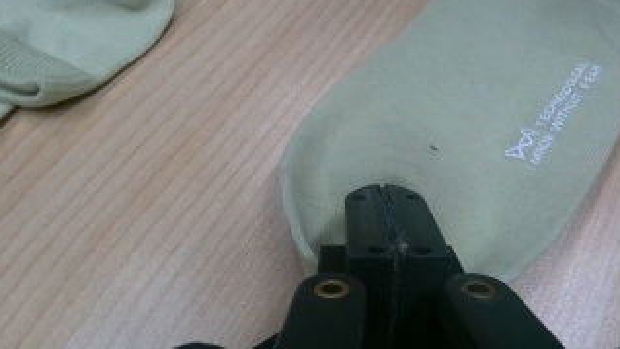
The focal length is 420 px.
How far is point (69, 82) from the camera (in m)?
0.134
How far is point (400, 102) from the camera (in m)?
0.120
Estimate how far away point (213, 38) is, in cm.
15.1
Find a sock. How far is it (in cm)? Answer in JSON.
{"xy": [476, 116], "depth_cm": 11.6}
